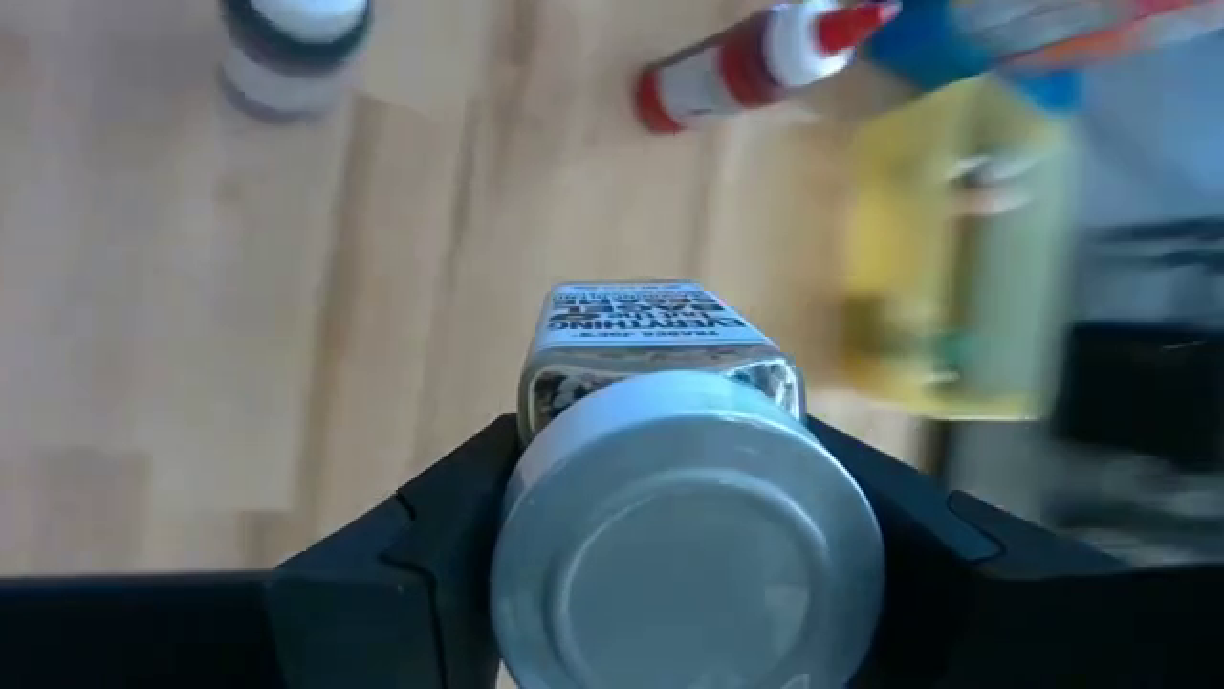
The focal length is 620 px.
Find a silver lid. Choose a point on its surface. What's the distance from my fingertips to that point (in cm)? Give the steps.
Where the fingertips would meet: pixel (669, 449), depth: about 10.9 cm
Silver lid: pixel (691, 555), depth: about 6.6 cm
Ahead = object depth - fingertip depth = 6.6 - 10.9 = -4.3 cm
Right of the fingertips: about -0.2 cm
Down from the fingertips: about 0.4 cm
Straight-line distance = sqrt(ahead^2 + right^2 + down^2) = sqrt((-4.3)^2 + (-0.2)^2 + 0.4^2) = 4.3 cm
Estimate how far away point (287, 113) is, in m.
0.214
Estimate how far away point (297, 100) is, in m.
0.201
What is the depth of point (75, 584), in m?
0.034
